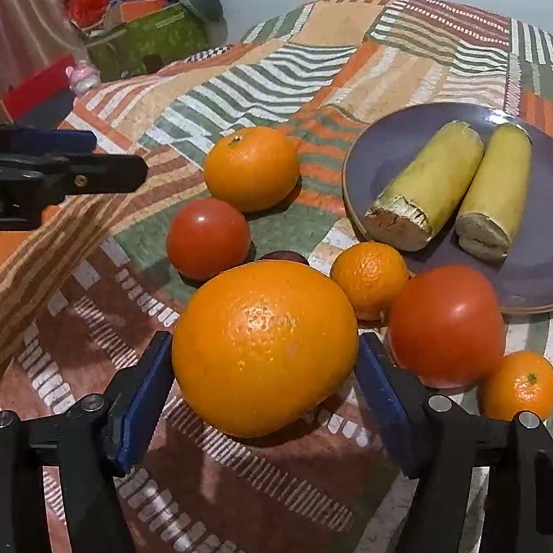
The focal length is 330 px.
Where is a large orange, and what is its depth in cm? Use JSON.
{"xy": [265, 346], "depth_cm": 9.2}
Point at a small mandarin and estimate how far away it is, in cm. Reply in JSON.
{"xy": [367, 279], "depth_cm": 13.2}
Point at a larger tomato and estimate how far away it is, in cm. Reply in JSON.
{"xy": [444, 325], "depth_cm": 9.8}
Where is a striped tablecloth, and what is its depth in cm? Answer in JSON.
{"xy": [379, 61], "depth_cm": 32.8}
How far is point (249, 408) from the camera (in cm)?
9.1
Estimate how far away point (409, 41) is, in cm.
33.4
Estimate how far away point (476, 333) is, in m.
0.09
